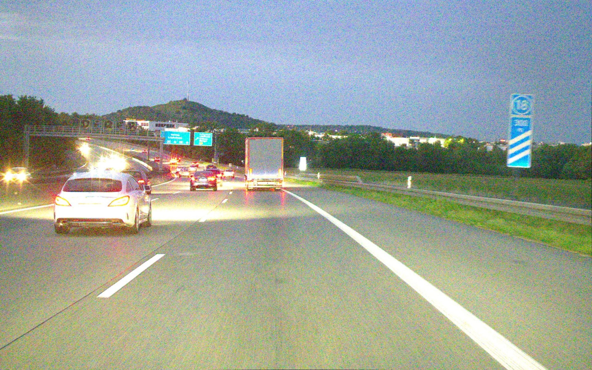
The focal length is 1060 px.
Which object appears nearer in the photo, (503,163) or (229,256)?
(229,256)

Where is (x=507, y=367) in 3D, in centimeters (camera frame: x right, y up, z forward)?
(165, -143, 816)

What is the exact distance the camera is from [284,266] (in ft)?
54.4

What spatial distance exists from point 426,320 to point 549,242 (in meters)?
12.0

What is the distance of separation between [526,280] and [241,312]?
202 inches

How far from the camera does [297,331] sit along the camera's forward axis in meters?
10.1

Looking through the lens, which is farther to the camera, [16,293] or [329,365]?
[16,293]

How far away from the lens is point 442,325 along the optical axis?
1023cm

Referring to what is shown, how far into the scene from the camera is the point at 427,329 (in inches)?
401

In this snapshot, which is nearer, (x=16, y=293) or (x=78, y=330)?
(x=78, y=330)

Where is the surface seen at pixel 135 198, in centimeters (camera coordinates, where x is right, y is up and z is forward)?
(-344, -36, 2298)

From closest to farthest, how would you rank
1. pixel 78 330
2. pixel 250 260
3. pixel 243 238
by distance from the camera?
pixel 78 330, pixel 250 260, pixel 243 238

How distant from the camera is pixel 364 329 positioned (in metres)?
10.1

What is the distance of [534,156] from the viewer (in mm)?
31419

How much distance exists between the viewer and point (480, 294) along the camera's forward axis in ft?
42.4

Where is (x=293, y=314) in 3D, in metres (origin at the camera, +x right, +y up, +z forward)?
(0.00, -1.38, 11.04)

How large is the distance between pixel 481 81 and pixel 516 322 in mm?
21646

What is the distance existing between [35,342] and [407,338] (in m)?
3.31

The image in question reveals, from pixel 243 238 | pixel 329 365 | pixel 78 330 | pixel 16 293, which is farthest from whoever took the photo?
pixel 243 238

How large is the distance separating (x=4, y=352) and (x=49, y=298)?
144 inches

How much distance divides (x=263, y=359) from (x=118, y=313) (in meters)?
2.93

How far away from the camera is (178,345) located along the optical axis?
9.09m

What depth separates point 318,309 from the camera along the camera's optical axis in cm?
1156
